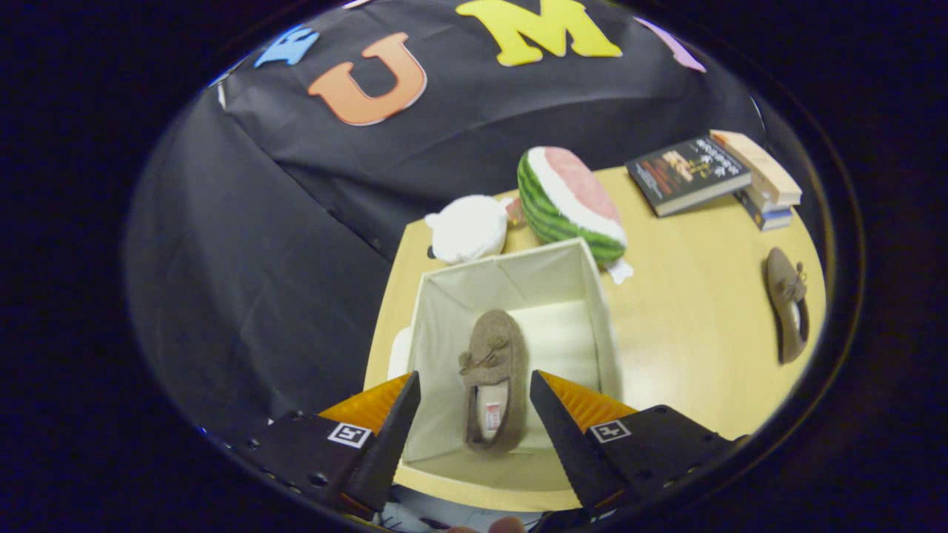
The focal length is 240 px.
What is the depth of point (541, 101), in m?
0.440
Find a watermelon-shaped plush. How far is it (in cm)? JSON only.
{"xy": [571, 209], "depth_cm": 32.1}
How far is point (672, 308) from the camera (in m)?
0.269
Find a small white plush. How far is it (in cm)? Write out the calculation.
Location: (469, 224)
Edges: (433, 237), (507, 218)
Size in the image = sqrt((507 - 433)^2 + (237 - 218)^2) = 76 px
Real size ≈ 14.8 cm
Depth = focal length * real size / size in the image = 240 * 14.8 / 76 = 46.7 cm
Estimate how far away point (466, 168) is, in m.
0.634
